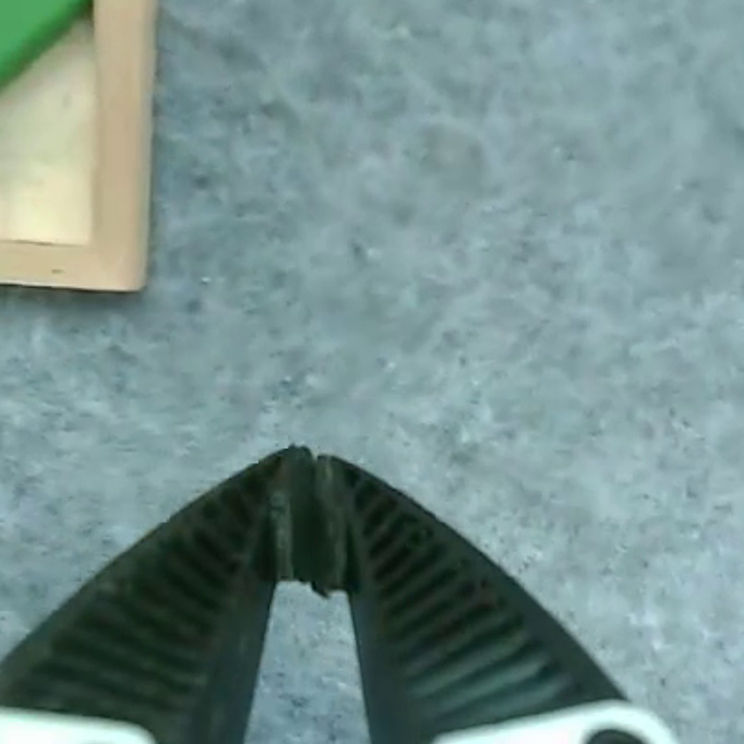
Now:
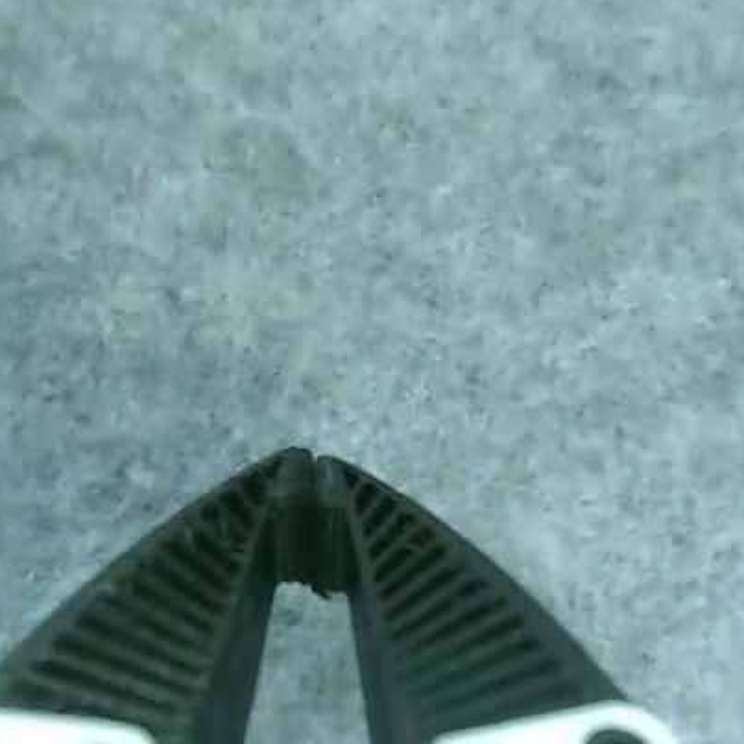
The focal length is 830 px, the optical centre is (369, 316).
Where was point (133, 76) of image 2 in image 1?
[358, 60]
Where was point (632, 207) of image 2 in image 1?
[736, 248]
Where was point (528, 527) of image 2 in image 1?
[591, 469]
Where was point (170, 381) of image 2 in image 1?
[346, 317]
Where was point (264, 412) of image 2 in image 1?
[412, 353]
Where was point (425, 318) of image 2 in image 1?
[546, 302]
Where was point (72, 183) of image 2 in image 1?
[293, 143]
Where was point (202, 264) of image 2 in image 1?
[386, 231]
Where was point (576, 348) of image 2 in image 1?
[659, 345]
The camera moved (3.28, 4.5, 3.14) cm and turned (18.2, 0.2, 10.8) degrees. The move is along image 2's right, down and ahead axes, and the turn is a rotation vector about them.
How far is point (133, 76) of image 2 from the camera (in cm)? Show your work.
In image 1: (358, 60)
Lens distortion: small
Corrected for the turn = (358, 60) rotated by (-18.2, -0.2, -10.8) degrees = (334, 336)
Shift in y = 336 - 76 = 260 px
Pixels from centre = 336 - 316 = 20 px
Depth = (focal length * move down - pixels from centre * move ahead) / shift = (830 * 4.5 - 20 * 3.14) / 260 = (3735 - 62.8) / 260 = 3672.2 / 260 = 14.1 cm
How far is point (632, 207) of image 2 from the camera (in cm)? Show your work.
In image 1: (736, 248)
Lens distortion: small
Corrected for the turn = (736, 248) rotated by (-18.2, -0.2, -10.8) degrees = (742, 444)
Shift in y = 444 - 207 = 237 px
Pixels from centre = 444 - 316 = 128 px
Depth = (focal length * move down - pixels from centre * move ahead) / shift = (830 * 4.5 - 128 * 3.14) / 237 = (3735 - 401.92) / 237 = 3333.08 / 237 = 14.1 cm
